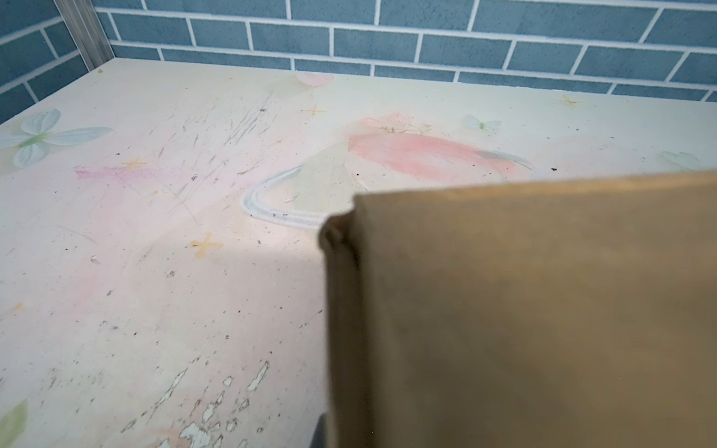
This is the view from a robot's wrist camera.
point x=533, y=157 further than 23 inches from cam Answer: No
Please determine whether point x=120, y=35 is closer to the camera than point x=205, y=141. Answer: No
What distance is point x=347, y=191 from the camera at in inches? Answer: 11.0 inches
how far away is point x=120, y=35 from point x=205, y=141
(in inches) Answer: 13.4 inches
